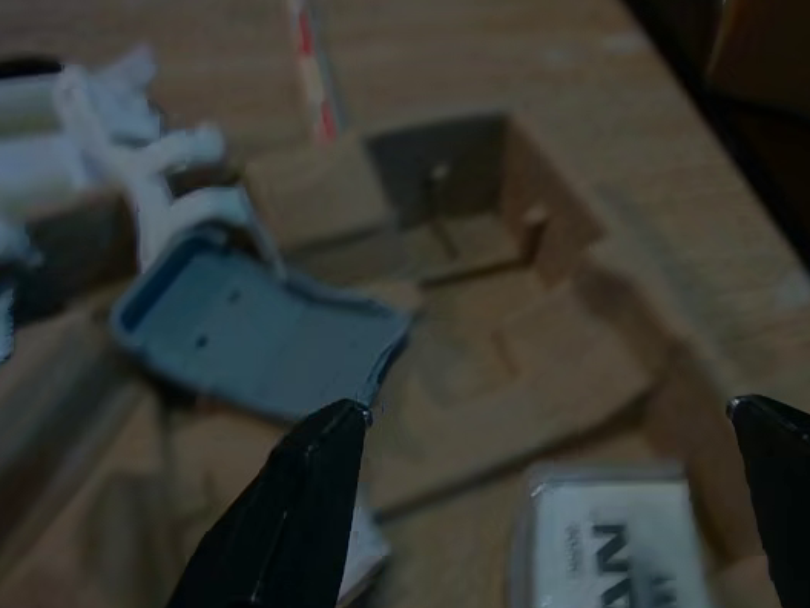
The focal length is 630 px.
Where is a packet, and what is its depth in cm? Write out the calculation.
Location: (626, 596)
Edge pixels: (508, 585), (707, 583)
Span in the image = sqrt((707 - 508)^2 + (585 - 583)^2) = 199 px
Actual span: about 5.0 cm
Distance = focal length * actual span / span in the image = 630 * 5.0 / 199 = 15.8 cm
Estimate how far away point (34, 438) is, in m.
0.163
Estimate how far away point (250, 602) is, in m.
0.062
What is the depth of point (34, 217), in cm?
18.1
